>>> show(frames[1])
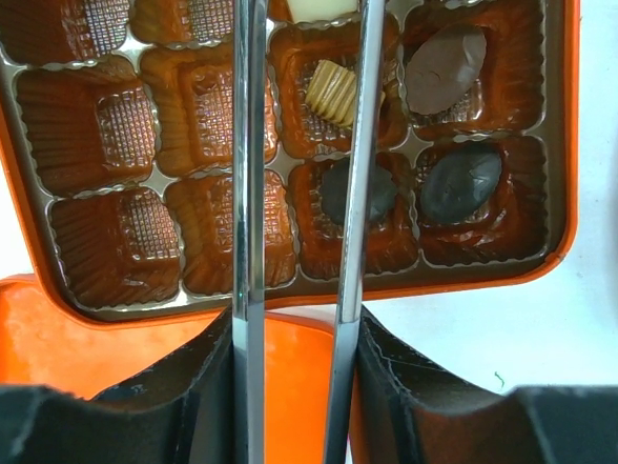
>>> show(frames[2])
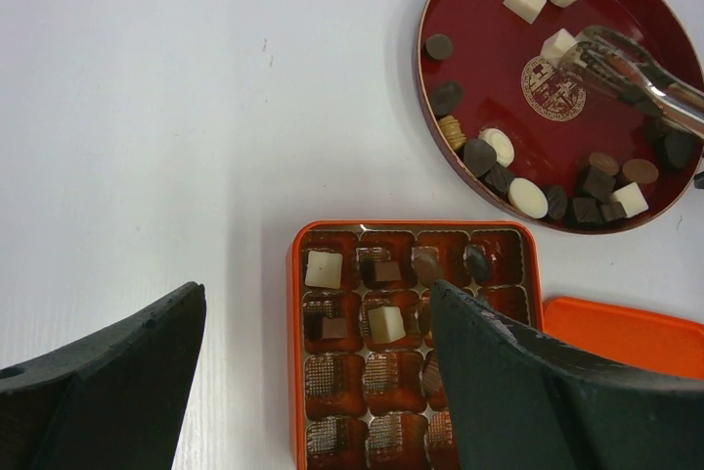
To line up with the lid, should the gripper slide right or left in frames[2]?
Right
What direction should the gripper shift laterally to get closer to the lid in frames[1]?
Left
